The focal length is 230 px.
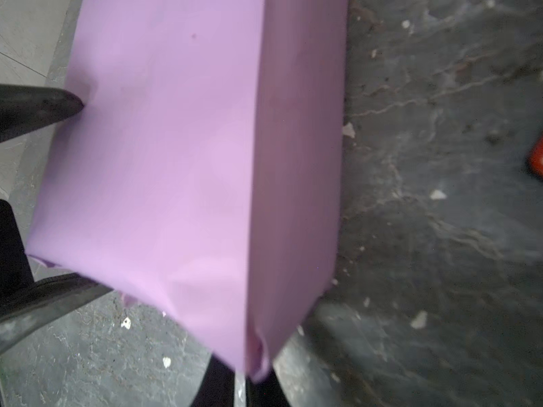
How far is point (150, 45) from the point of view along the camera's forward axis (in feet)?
0.237

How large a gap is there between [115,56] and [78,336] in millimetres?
235

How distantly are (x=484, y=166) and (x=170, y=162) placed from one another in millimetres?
110

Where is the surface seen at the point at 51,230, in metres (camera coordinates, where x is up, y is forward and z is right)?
(-0.012, 0.092, -0.102)

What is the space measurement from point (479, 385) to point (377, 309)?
33 millimetres

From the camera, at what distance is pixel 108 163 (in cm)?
7.8

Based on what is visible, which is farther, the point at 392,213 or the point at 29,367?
the point at 29,367

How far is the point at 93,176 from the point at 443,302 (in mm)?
140

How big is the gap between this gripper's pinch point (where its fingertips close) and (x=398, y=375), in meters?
0.062

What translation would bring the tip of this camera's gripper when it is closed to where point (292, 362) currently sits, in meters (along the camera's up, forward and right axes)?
(-0.020, 0.017, 0.024)

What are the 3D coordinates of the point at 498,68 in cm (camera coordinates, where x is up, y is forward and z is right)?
(4.8, 9.9, 8.4)

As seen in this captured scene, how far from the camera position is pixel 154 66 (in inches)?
2.70

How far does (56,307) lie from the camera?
0.276 feet

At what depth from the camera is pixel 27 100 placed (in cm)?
7.8

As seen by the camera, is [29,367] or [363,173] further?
[29,367]

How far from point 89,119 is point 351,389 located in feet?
0.510

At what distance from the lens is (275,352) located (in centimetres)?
6.6

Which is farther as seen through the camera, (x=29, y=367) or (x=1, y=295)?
(x=29, y=367)

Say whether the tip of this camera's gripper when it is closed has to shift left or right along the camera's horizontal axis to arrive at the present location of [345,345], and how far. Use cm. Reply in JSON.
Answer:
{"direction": "right", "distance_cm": 4.5}

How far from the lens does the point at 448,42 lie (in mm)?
108

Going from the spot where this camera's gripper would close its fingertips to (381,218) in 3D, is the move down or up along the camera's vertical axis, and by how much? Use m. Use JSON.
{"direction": "up", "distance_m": 0.044}

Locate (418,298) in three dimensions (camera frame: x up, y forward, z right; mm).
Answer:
(-34, 96, 55)

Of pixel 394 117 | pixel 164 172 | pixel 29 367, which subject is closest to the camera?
pixel 164 172

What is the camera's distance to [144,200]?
61 mm

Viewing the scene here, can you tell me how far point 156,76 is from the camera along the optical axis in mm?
67

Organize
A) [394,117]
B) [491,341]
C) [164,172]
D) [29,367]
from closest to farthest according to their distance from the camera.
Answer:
[164,172]
[491,341]
[394,117]
[29,367]

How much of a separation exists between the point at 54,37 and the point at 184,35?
693 mm
